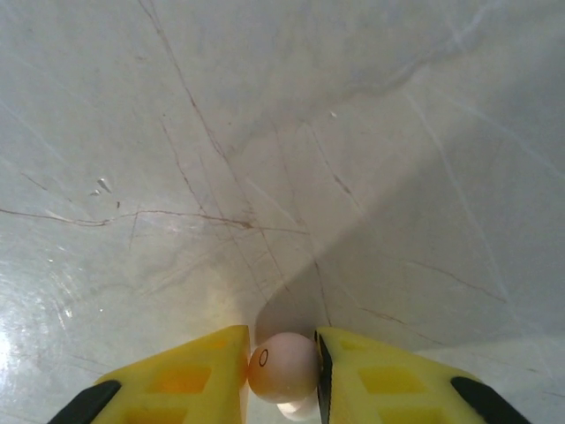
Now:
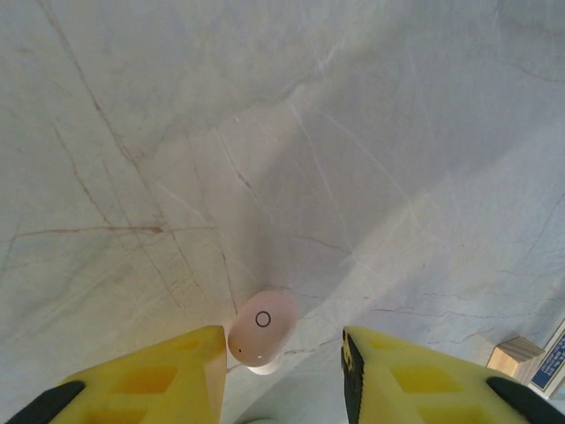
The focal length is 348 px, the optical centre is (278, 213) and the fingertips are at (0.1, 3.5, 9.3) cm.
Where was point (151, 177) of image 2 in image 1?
[241, 173]
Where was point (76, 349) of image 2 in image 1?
[181, 315]
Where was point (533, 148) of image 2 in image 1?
out of view
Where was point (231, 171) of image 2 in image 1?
[326, 173]
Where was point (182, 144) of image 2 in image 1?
[271, 140]
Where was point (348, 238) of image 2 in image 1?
[500, 280]
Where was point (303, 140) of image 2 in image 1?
[426, 141]
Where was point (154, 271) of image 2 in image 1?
[244, 265]
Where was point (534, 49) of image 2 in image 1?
out of view
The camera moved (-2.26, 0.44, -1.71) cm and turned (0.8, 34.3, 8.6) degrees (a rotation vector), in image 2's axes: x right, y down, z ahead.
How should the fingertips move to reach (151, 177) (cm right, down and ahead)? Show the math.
Same point in image 1: (241, 173)
Lens distortion: small
Without the rotation = (241, 173) rotated by (-0.8, -34.3, -8.6) degrees = (-25, 194)
Disparity in x = -25 - 151 = -176 px
Pixels from centre = -25 - 278 = -303 px
Depth = (focal length × move right - pixels from centre × move ahead) / disparity = (348 × (-2.26) - (-303) × (-1.71)) / (-176) = (-786.48 - 518.13) / (-176) = -1304.61 / (-176) = 7.4 cm
Right of the camera = (x - centre x) × depth / focal length = (151 - 278) × 7.4 / 348 = -2.7 cm
Down from the camera = (y - centre y) × depth / focal length = (177 - 213) × 7.4 / 348 = -0.8 cm
Offset = (right, down, depth) - fingertips = (-2.7, -0.8, 7.4) - (0.1, 3.5, 9.3) = (-2.8, -4.3, -1.9) cm
If I closed now, would that point be between the fingertips? no
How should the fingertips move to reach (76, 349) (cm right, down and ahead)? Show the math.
Same point in image 1: (181, 315)
Lens distortion: small
Without the rotation = (181, 315) rotated by (-0.8, -34.3, -8.6) degrees = (-104, 410)
Disparity in x = -104 - 76 = -180 px
Pixels from centre = -104 - 278 = -382 px
Depth = (focal length × move right - pixels from centre × move ahead) / disparity = (348 × (-2.26) - (-382) × (-1.71)) / (-180) = (-786.48 - 653.22) / (-180) = -1439.7 / (-180) = 8.0 cm
Right of the camera = (x - centre x) × depth / focal length = (76 - 278) × 8.0 / 348 = -4.6 cm
Down from the camera = (y - centre y) × depth / focal length = (349 - 213) × 8.0 / 348 = 3.1 cm
Offset = (right, down, depth) - fingertips = (-4.6, 3.1, 8.0) - (0.1, 3.5, 9.3) = (-4.7, -0.4, -1.3) cm
If I closed now, would that point be between the fingertips? maybe
